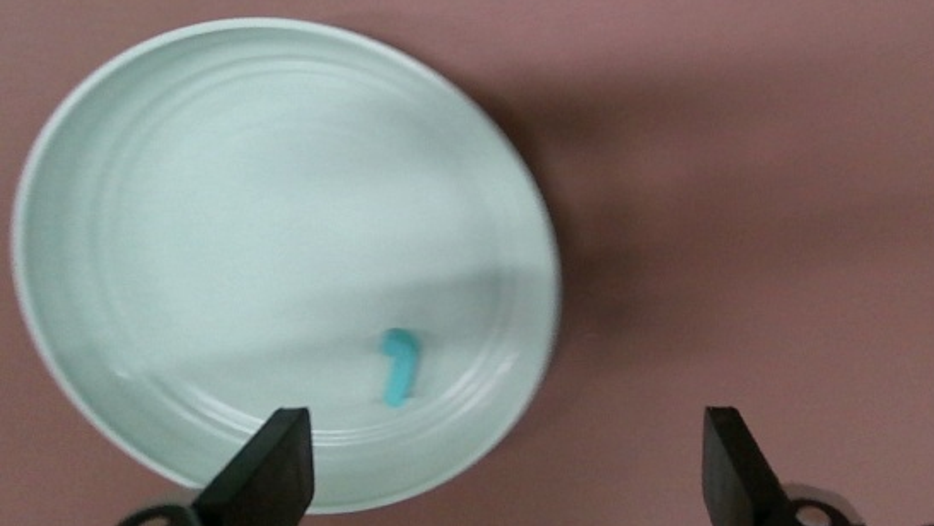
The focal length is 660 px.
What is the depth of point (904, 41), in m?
0.25
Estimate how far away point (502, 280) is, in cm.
26.0
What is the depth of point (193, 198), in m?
0.26
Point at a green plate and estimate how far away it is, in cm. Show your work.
Position in the image: (205, 164)
Endpoints: (14, 206), (559, 320)
Apparent span = √((559 − 14)² + (320 − 206)²) = 557 px
Real span ≈ 19.8 cm
Depth = focal length × real span ÷ apparent span = 660 × 19.8 ÷ 557 = 23.5 cm
